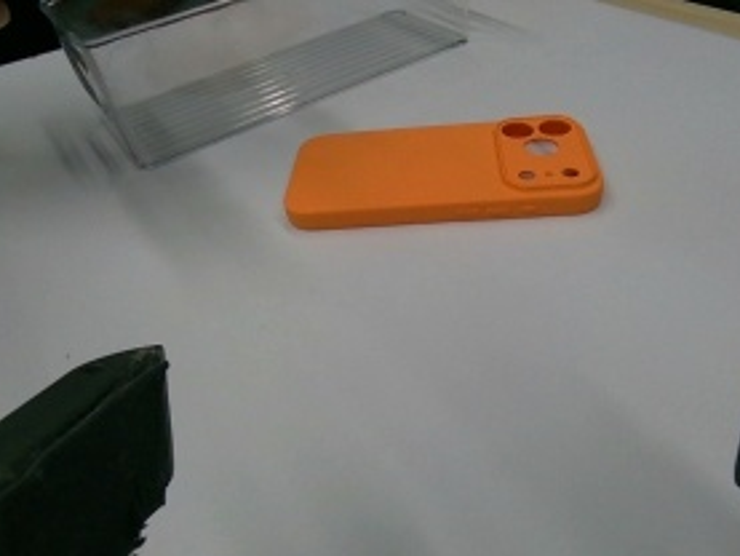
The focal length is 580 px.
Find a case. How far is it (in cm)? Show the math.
Position in the image: (444, 169)
Edge pixels: (291, 181), (597, 163)
Size in pixels = √((597 − 291)² + (181 − 163)²) = 307 px
Real size ≈ 15.1 cm
Distance from the camera = focal length × real size ÷ size in pixels = 580 × 15.1 ÷ 307 = 28.5 cm
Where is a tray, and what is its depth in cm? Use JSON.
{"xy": [257, 62], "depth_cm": 43.6}
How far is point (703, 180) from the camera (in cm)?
27.9
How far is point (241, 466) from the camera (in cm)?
19.7
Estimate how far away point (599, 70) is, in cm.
37.0
